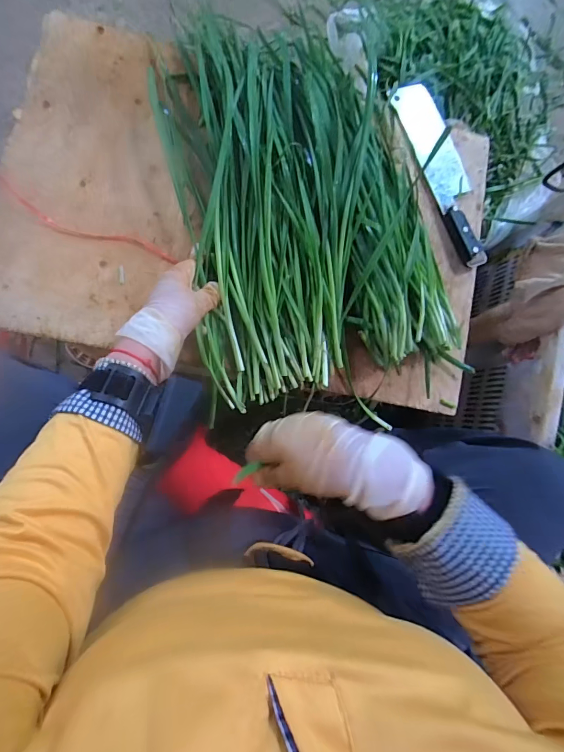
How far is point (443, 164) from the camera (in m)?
0.493
